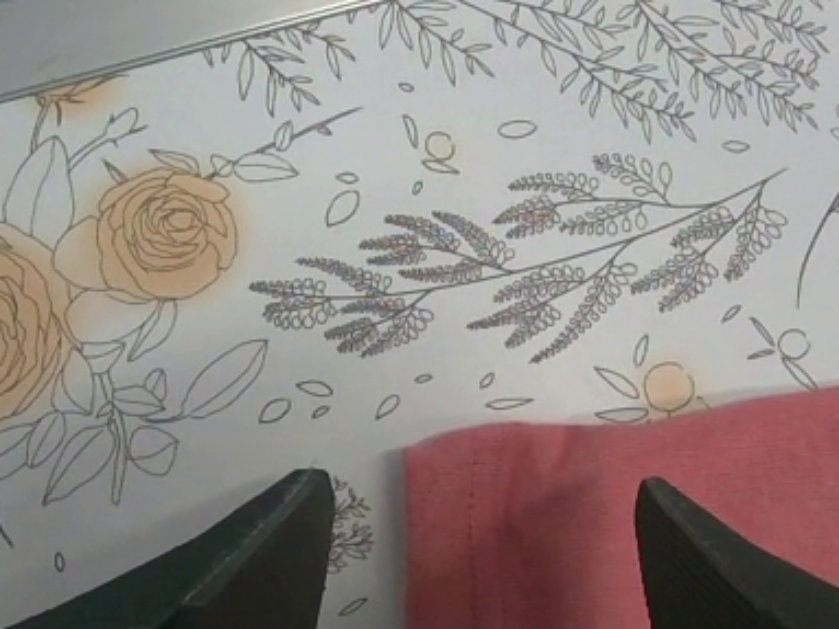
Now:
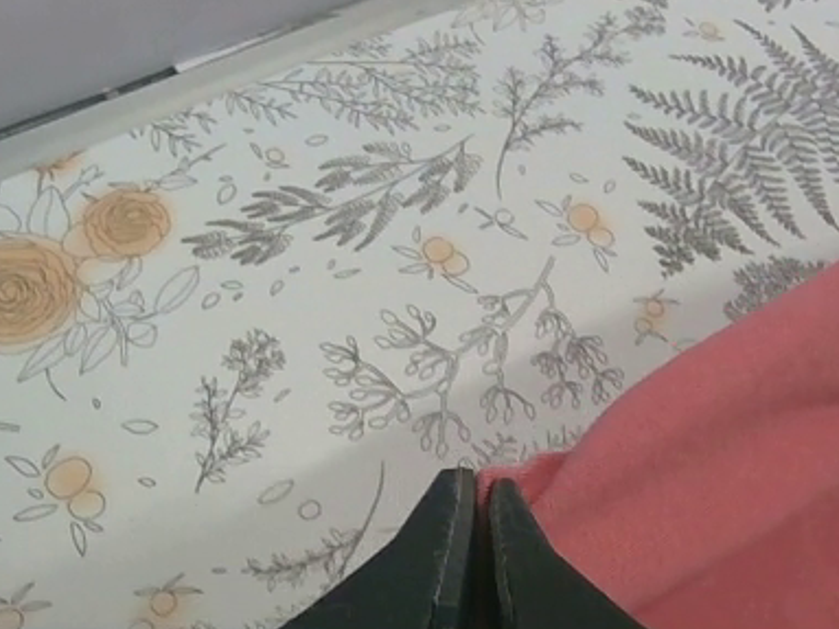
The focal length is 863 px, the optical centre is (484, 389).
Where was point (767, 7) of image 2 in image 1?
out of view
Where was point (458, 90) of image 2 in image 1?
[783, 74]
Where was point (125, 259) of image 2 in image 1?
[152, 304]
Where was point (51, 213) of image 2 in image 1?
[45, 192]
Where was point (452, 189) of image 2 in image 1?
[722, 273]
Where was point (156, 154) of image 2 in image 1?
[241, 106]
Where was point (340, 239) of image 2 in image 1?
[513, 335]
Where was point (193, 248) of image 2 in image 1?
[267, 305]
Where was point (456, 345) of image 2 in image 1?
hidden
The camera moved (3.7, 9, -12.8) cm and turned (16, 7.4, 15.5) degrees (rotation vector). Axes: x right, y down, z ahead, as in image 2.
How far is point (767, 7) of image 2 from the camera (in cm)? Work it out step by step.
Match in image 1: out of view, so can't triangulate
Depth by eye ≈ 39.0 cm
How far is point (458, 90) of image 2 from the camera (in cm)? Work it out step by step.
Match in image 1: (783, 74)
Lens distortion: small
Corrected for the turn = (783, 74) rotated by (-16, -7.4, -15.5) degrees = (594, 284)
Disparity in y = 284 - 90 = 194 px
Pixels from centre = 284 - 389 = -105 px
Depth = (focal length · move down - pixels from centre · move ahead) / disparity = (863 · 9 - (-105) · (-12.8)) / 194 = (7767 - 1344) / 194 = 6423 / 194 = 33.1 cm
